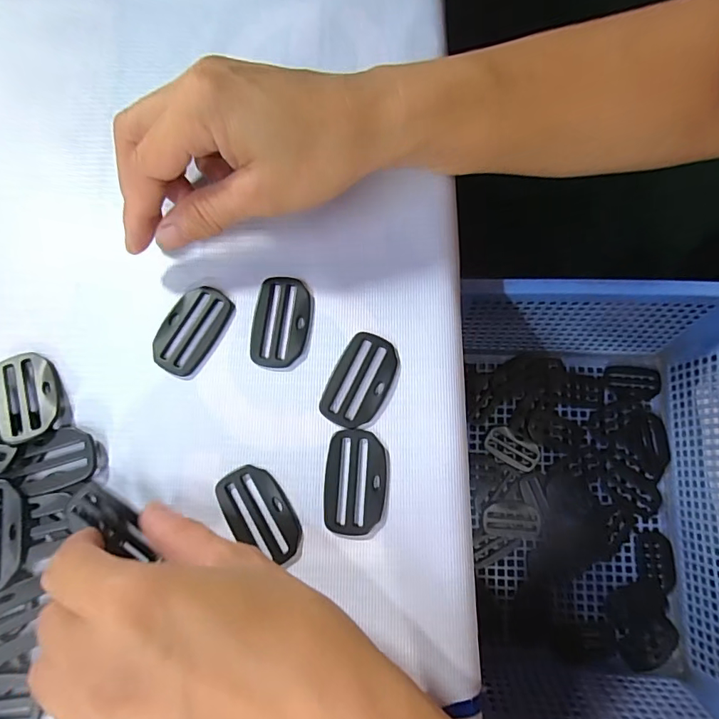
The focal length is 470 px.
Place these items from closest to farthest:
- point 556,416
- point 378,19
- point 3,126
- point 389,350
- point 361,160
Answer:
point 361,160
point 389,350
point 3,126
point 378,19
point 556,416

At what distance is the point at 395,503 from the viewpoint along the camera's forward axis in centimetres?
21.0

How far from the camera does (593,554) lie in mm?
374

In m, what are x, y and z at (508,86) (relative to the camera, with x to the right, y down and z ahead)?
(0.067, -0.122, 0.218)

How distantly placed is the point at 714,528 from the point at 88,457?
0.405m

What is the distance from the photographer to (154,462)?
217 mm

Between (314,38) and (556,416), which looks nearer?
(314,38)

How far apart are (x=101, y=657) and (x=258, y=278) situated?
0.171 meters

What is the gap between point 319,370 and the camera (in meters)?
0.228

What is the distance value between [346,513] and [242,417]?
0.218 feet

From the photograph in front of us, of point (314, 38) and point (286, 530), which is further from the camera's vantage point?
point (314, 38)

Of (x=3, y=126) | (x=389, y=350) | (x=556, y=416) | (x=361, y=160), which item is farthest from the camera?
(x=556, y=416)

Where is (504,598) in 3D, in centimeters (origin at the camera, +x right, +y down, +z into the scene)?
(11.6, 19.2, 36.7)

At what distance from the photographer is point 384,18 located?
0.298 m

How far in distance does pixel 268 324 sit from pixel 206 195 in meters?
0.064

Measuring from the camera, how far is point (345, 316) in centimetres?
23.4

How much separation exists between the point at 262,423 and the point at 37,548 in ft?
0.364

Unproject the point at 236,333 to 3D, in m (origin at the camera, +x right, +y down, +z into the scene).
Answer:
(-0.061, -0.012, 0.234)

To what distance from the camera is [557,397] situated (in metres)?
0.402

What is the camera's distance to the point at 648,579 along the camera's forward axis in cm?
36.4

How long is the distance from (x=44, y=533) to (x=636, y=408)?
419 mm

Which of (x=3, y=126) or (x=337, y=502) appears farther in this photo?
(x=3, y=126)

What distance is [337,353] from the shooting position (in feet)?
0.755
